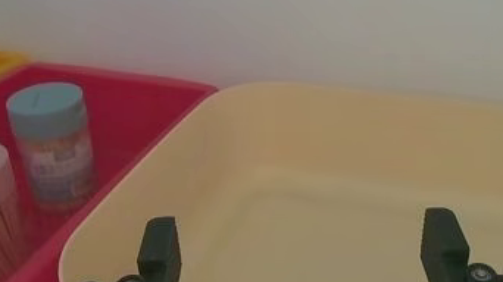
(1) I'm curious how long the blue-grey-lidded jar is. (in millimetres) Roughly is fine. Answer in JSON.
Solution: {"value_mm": 88}
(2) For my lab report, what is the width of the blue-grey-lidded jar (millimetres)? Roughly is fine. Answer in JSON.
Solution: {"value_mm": 45}
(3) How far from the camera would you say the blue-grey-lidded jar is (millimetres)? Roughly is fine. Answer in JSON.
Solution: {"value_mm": 367}
